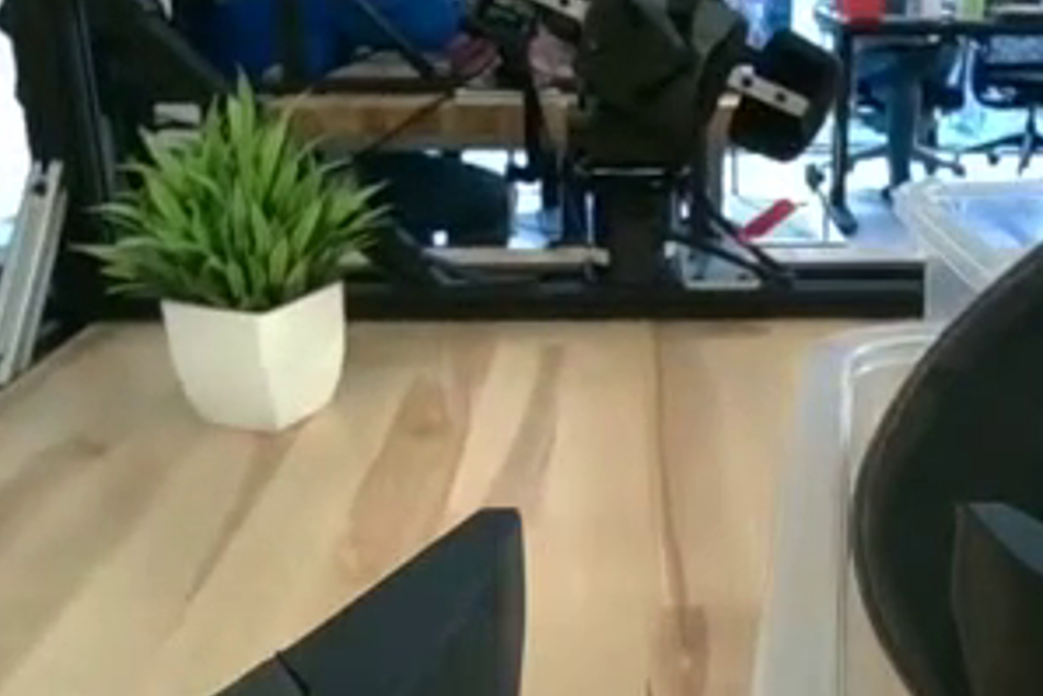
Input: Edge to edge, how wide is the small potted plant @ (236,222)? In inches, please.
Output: 4.6
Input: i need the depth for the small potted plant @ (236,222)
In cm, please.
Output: 55.7
